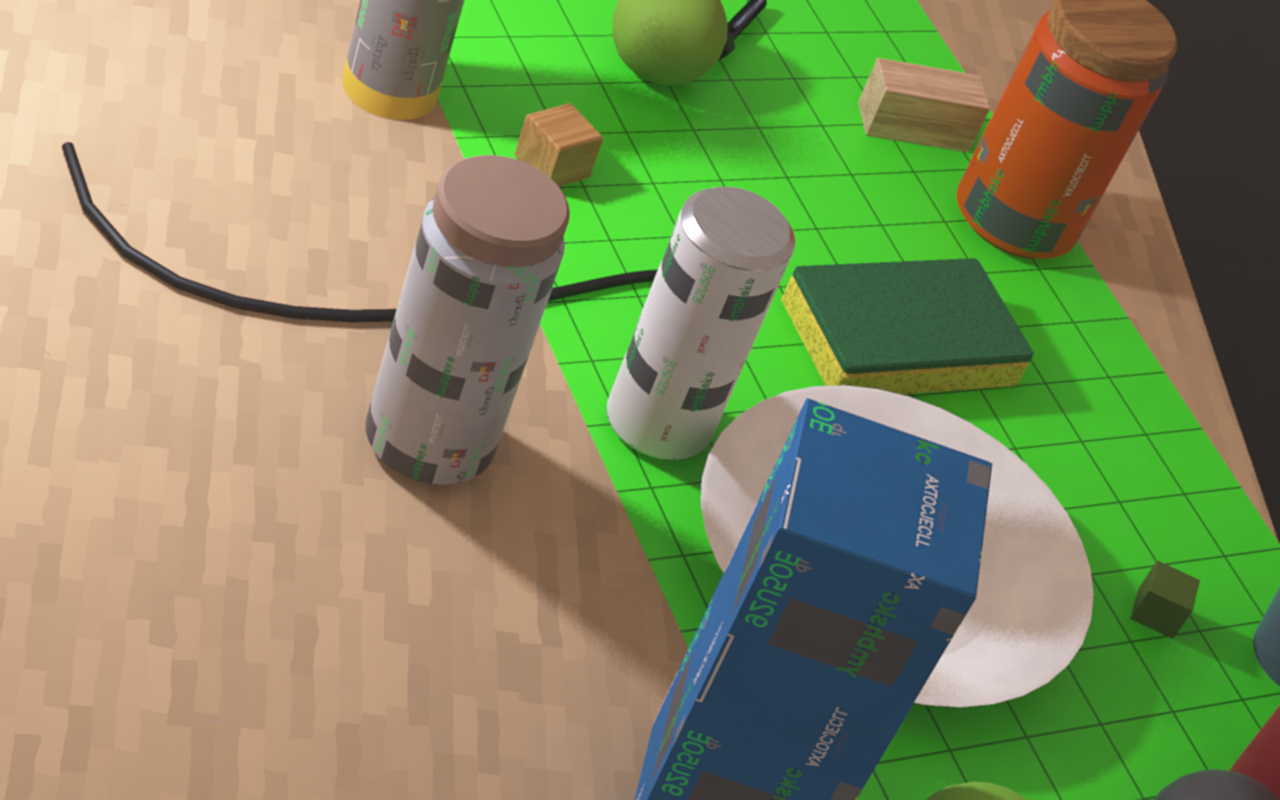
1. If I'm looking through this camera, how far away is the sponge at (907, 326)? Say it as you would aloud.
One hundred nineteen centimetres
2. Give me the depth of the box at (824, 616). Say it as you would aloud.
Eighty-three centimetres
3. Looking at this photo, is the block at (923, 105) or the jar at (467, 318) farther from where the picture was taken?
The block
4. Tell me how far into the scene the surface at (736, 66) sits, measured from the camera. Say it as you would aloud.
One hundred thirty-four centimetres
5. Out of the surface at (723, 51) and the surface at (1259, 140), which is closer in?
The surface at (723, 51)
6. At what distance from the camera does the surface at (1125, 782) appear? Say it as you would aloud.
One hundred five centimetres
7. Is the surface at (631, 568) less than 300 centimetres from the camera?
Yes
